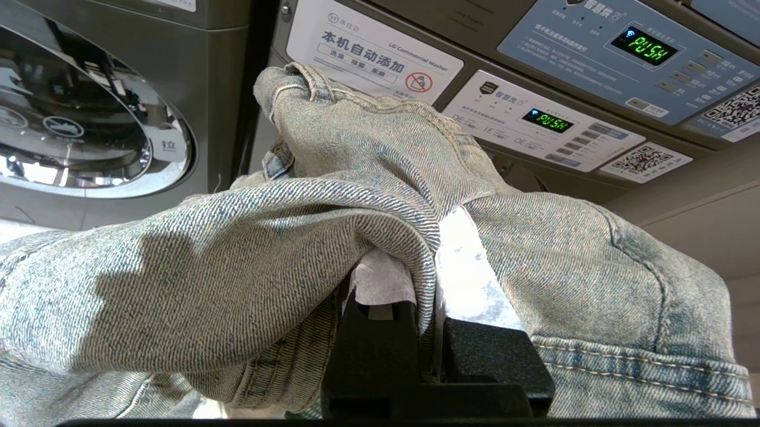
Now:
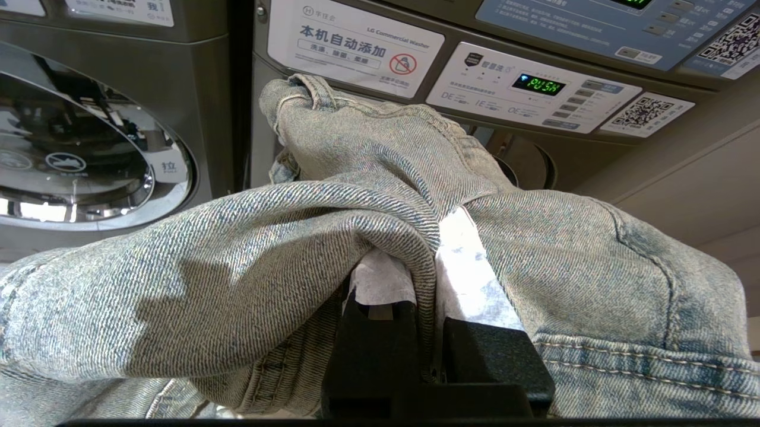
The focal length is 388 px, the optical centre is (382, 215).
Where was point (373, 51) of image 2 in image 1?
[391, 66]
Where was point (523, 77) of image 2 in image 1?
[534, 111]
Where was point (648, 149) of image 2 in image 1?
[641, 194]
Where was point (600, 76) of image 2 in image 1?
[608, 121]
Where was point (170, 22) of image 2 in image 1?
[191, 7]
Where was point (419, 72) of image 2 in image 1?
[433, 92]
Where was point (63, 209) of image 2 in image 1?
[54, 171]
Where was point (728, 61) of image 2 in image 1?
[730, 124]
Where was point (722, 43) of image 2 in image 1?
[727, 107]
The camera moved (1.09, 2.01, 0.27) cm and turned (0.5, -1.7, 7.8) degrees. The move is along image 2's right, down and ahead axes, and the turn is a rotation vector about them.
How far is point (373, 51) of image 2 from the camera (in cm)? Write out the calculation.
In image 1: (391, 66)
Lens distortion: small
Corrected for the turn = (391, 66) rotated by (-0.5, 1.7, -7.8) degrees = (382, 69)
Parallax in y = 69 - 51 = 18 px
Pixels from centre = 69 - 215 = -146 px
Depth = (focal length * move down - pixels from centre * move ahead) / parallax = (388 * 2.01 - (-146) * 0.27) / 18 = (779.88 - (-39.42)) / 18 = 819.3 / 18 = 45.5 cm
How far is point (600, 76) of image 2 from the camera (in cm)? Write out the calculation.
In image 1: (608, 121)
Lens distortion: small
Corrected for the turn = (608, 121) rotated by (-0.5, 1.7, -7.8) degrees = (608, 92)
Parallax in y = 92 - 76 = 16 px
Pixels from centre = 92 - 215 = -123 px
Depth = (focal length * move down - pixels from centre * move ahead) / parallax = (388 * 2.01 - (-123) * 0.27) / 16 = (779.88 - (-33.21)) / 16 = 813.09 / 16 = 50.8 cm
